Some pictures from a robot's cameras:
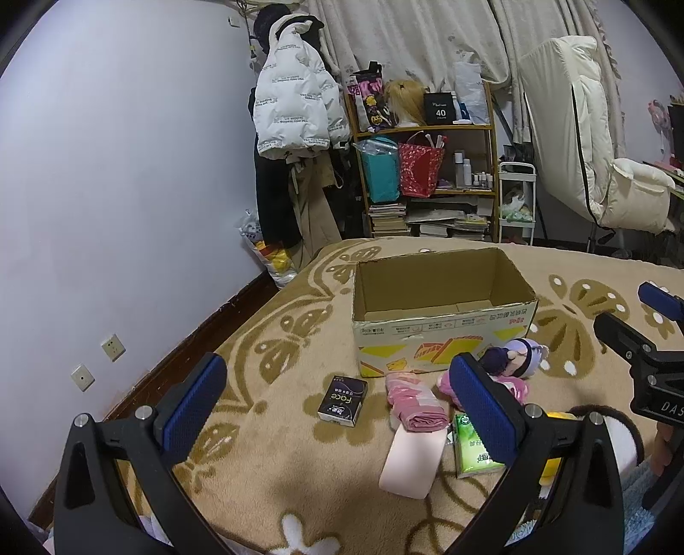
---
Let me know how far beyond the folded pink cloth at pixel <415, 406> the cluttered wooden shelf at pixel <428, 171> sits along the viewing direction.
85 cm.
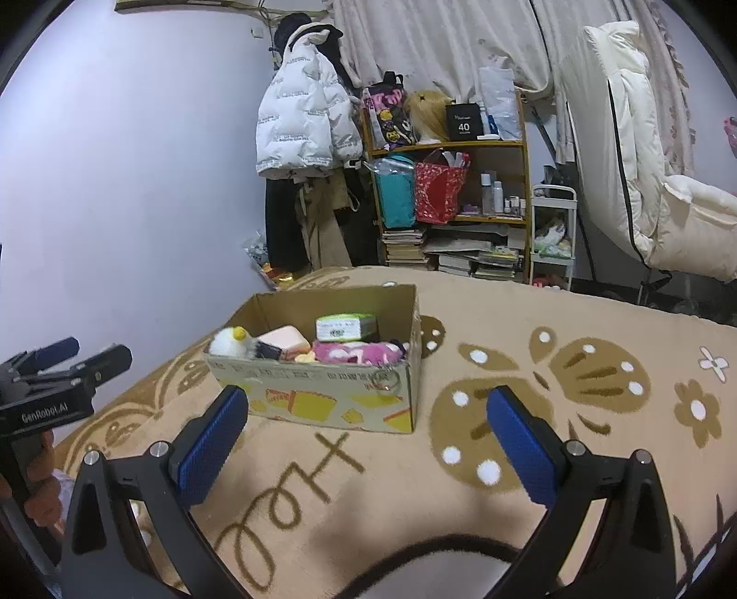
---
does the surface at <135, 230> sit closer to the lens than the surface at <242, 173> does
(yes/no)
Yes.
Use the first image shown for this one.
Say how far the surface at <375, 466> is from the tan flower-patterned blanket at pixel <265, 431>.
15 cm.
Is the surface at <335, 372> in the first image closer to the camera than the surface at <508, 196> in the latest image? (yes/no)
Yes.
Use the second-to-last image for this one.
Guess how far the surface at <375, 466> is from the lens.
23 cm.
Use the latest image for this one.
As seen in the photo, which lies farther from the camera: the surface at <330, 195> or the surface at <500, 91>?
The surface at <330, 195>.
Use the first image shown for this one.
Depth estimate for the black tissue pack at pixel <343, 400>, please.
30 cm.
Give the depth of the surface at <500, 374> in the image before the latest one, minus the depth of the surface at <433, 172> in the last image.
-72 cm.
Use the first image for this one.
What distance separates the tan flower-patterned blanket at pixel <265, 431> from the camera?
29 cm.
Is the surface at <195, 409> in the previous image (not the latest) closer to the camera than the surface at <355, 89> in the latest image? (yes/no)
Yes.
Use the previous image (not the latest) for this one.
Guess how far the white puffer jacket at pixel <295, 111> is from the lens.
87 cm.
